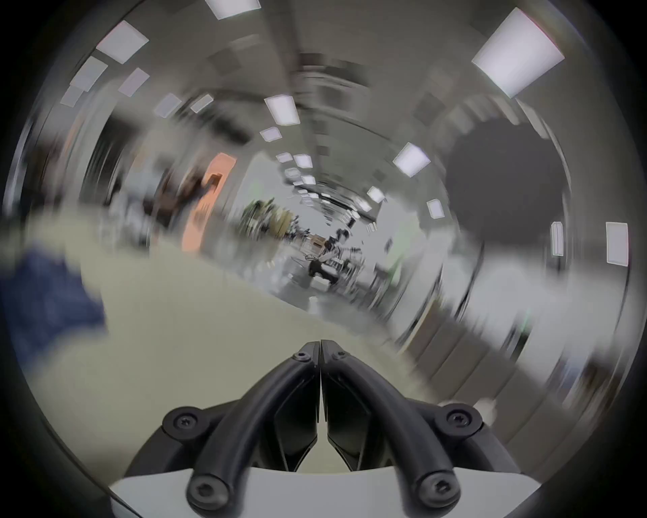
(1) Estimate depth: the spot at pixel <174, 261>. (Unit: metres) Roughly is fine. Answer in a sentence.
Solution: The distance from the camera to the spot at pixel <174, 261> is 0.68 m.
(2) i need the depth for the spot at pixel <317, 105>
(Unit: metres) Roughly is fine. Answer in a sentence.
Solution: From the viewpoint of this photo, the spot at pixel <317, 105> is 3.01 m away.
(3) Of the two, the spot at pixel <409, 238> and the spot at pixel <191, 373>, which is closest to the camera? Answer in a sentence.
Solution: Of the spot at pixel <409, 238> and the spot at pixel <191, 373>, nearest the camera position is the spot at pixel <191, 373>.
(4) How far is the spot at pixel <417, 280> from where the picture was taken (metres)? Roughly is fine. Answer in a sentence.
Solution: The spot at pixel <417, 280> sits 2.96 m from the camera.
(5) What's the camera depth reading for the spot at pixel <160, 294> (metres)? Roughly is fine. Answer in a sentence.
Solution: The camera is separated from the spot at pixel <160, 294> by 0.45 m.
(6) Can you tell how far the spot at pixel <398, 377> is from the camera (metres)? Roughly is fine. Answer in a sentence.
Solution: The estimated depth of the spot at pixel <398, 377> from the camera is 0.71 m.
